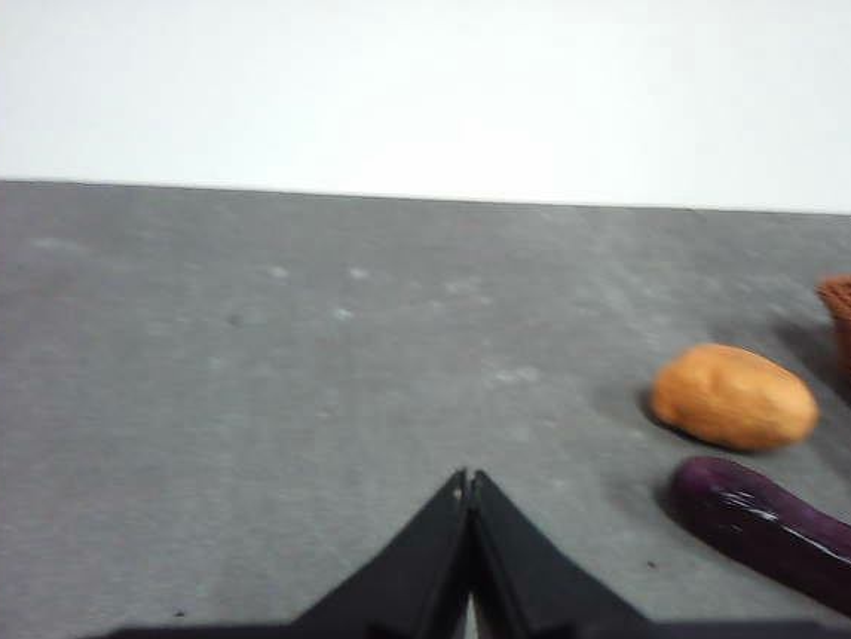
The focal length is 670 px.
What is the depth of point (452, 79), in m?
0.68
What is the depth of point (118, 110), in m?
0.62
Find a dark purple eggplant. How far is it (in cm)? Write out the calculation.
Location: (746, 516)
Opposite edges: (791, 585), (828, 516)
Span in the image = sqrt((828 - 791)^2 + (585 - 516)^2) = 78 px
Real span: about 3.8 cm
Depth = focal length * real span / span in the image = 670 * 3.8 / 78 = 32.6 cm
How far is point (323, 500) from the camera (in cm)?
34.2
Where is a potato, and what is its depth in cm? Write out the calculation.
Location: (729, 397)
Opposite edges: (721, 444), (751, 352)
Span in the image = sqrt((751 - 721)^2 + (444 - 352)^2) = 97 px
Real span: about 6.0 cm
Depth = focal length * real span / span in the image = 670 * 6.0 / 97 = 41.4 cm
